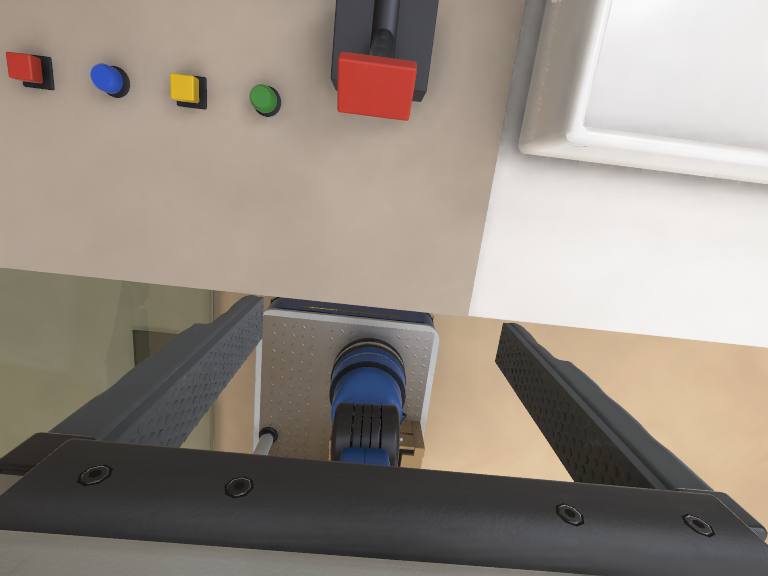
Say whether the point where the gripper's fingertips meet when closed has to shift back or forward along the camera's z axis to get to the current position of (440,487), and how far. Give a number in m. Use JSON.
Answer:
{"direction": "back", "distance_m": 0.137}

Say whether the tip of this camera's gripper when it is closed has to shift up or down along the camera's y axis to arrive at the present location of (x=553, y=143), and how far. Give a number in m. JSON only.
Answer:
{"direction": "up", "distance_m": 0.155}

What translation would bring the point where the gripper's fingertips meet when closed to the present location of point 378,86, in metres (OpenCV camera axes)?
(-0.003, -0.167, 0.064)

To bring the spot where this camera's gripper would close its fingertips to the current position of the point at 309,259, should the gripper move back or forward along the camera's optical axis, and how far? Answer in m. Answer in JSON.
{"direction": "forward", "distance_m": 0.249}

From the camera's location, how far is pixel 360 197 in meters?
0.437

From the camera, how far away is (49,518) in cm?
5.6

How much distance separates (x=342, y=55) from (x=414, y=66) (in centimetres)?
5.0

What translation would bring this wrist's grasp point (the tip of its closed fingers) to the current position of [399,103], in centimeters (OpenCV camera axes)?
(1.2, -15.9, 7.2)

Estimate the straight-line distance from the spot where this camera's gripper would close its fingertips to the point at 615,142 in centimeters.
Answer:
26.5

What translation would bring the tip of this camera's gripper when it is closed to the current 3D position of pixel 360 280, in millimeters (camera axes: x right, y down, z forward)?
(-28, -32, 257)

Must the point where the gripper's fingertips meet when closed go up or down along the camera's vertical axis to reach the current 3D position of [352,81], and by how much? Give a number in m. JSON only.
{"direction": "up", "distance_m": 0.170}

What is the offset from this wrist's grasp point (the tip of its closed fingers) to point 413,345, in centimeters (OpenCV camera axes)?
(8.8, 14.7, 91.4)

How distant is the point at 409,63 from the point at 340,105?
2.25 inches

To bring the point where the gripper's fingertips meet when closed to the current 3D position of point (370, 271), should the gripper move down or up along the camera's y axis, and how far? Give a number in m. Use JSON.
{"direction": "up", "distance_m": 0.043}

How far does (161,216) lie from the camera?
440 millimetres

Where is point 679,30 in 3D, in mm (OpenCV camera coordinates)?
(304, -265, 390)

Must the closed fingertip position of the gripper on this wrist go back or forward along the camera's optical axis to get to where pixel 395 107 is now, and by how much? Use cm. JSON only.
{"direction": "forward", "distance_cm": 7.4}

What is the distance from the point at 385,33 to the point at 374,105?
0.095m

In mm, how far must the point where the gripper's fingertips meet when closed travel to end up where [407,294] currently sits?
264

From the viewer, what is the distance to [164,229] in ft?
1.457
